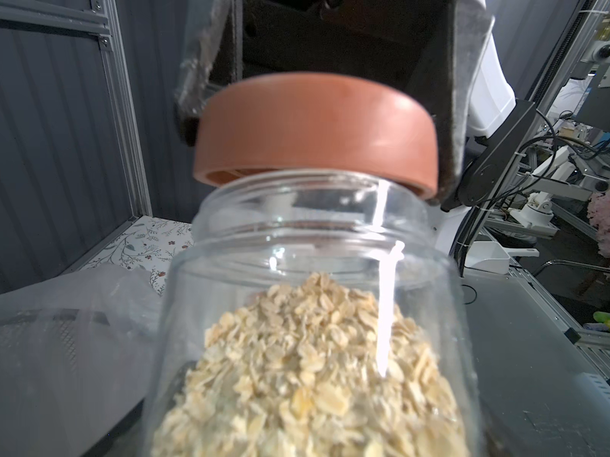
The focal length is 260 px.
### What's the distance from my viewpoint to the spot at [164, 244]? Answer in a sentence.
The spot at [164, 244] lies at roughly 70.2 cm from the camera.

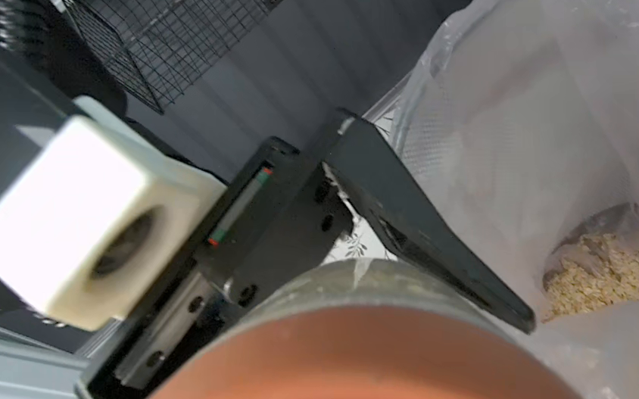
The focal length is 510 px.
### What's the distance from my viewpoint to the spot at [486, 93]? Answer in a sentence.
The spot at [486, 93] lies at roughly 33.7 cm from the camera.

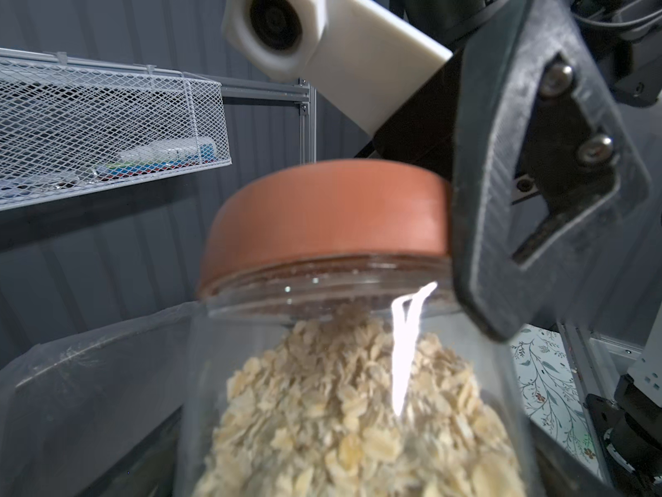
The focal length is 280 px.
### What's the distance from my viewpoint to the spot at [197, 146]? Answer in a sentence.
The spot at [197, 146] lies at roughly 41.1 cm from the camera.

